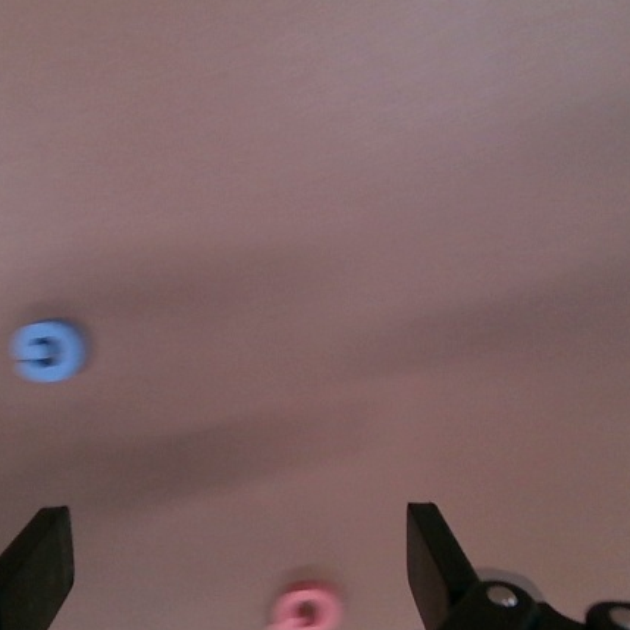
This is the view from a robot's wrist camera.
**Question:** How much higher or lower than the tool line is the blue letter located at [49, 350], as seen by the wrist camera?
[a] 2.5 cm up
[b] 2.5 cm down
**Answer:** [a]

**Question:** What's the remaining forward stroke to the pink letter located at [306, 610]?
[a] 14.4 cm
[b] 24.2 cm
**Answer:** [a]

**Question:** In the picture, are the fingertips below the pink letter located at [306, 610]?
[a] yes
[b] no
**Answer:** [b]

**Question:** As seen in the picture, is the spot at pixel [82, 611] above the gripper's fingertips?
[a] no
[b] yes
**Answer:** [a]

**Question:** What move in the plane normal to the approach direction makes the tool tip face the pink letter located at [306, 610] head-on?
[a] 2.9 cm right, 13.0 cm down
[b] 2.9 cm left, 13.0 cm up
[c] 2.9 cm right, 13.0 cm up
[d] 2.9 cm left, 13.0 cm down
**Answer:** [a]

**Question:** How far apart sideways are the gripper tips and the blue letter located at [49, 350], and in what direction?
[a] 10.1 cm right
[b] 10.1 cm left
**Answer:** [b]

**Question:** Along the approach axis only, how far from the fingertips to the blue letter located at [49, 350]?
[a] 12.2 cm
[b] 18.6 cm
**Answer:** [a]

